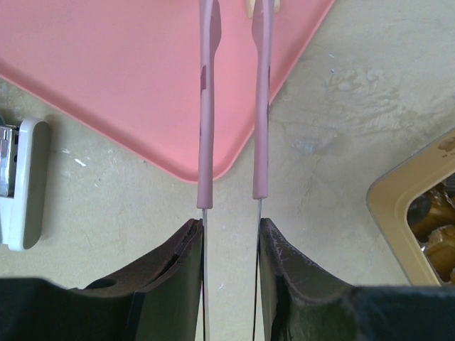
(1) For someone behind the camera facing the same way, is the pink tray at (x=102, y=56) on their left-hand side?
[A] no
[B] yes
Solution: [B]
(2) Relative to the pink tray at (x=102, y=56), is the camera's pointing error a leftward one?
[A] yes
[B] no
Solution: [B]
